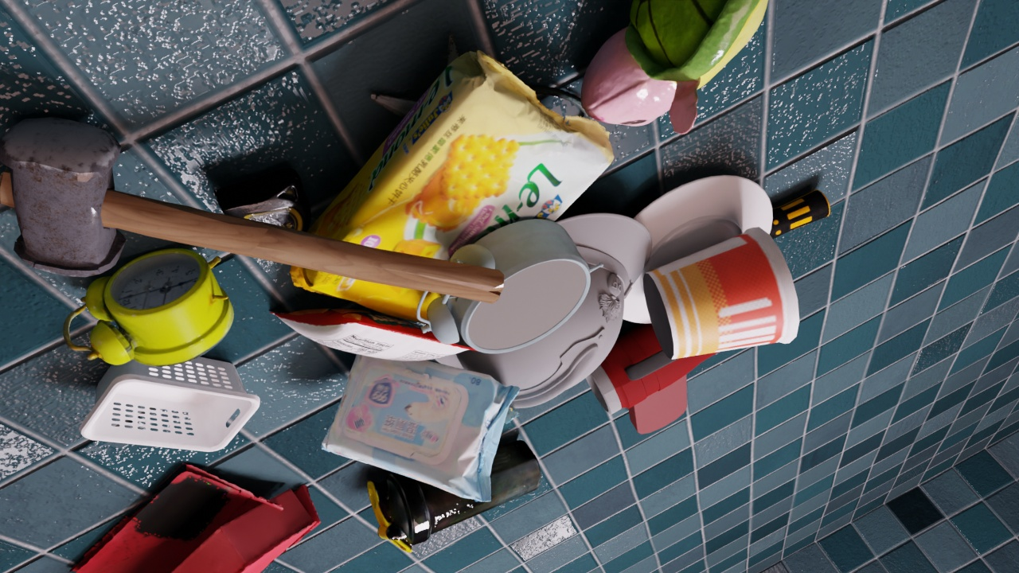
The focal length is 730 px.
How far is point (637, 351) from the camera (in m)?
0.86
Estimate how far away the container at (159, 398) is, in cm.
64.7
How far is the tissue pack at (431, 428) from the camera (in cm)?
70.1
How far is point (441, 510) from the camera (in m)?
0.91
